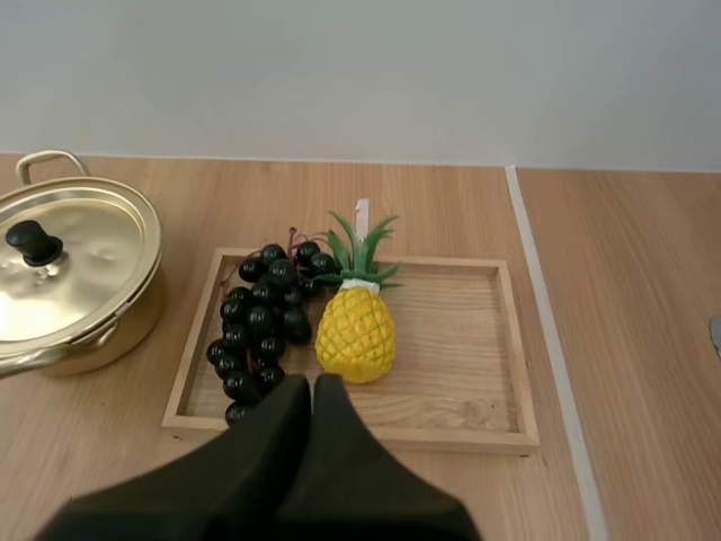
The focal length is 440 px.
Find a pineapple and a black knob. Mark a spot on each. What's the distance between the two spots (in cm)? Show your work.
Pineapple: at (356, 329), depth ≈ 29.7 cm
Black knob: at (41, 248), depth ≈ 31.0 cm
Difference across the image ≈ 23.4 cm
Depth difference = 31.0 − 29.7 = 1.3 cm
Straight-line distance = √(difference across the image² + depth difference²) = √(23.4² + 1.3²) = 23.4 cm
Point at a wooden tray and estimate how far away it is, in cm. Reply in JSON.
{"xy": [454, 393], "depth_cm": 33.1}
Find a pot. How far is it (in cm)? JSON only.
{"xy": [81, 281], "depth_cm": 31.4}
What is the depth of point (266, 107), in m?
0.444
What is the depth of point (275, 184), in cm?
47.7
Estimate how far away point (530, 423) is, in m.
0.302
